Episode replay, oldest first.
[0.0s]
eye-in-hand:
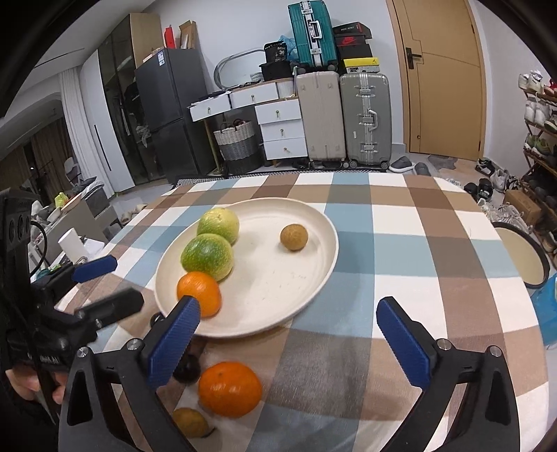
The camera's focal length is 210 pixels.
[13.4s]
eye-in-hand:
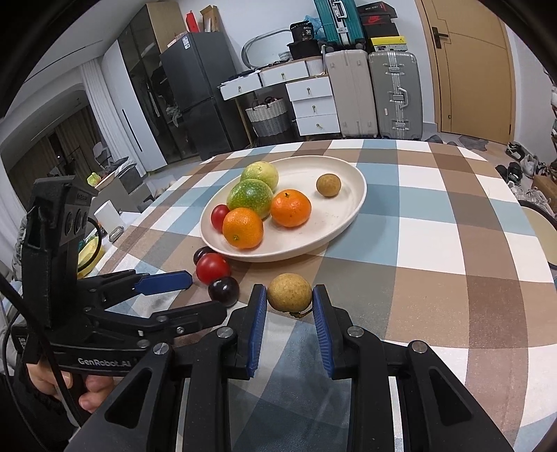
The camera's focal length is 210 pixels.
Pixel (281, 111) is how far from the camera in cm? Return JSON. {"result_cm": 191.0}
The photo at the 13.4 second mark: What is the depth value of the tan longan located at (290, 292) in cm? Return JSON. {"result_cm": 12.8}
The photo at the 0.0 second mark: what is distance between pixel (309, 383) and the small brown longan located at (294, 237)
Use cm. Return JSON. {"result_cm": 15.6}
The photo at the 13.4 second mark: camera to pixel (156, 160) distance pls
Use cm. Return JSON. {"result_cm": 323.7}
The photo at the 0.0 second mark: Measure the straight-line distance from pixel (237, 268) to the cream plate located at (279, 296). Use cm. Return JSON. {"result_cm": 6.9}
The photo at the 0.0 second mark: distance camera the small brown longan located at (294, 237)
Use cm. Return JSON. {"result_cm": 24.4}
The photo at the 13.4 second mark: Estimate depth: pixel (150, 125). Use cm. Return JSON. {"result_cm": 281.2}
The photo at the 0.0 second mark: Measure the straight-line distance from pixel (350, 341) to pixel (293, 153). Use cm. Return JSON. {"result_cm": 195.8}
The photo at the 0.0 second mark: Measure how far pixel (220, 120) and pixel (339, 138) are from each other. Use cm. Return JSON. {"result_cm": 151.4}
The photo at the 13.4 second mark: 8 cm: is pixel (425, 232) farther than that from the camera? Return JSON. {"result": true}
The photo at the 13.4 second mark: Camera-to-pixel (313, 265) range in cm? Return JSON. {"result_cm": 21.0}
